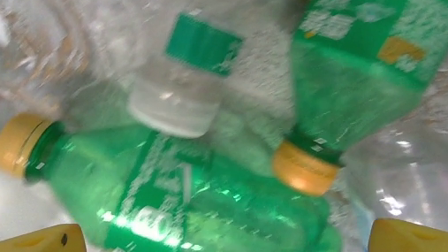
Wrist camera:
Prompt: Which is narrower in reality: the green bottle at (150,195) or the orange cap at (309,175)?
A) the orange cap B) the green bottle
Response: A)

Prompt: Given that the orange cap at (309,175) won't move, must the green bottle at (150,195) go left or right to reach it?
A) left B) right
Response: B)

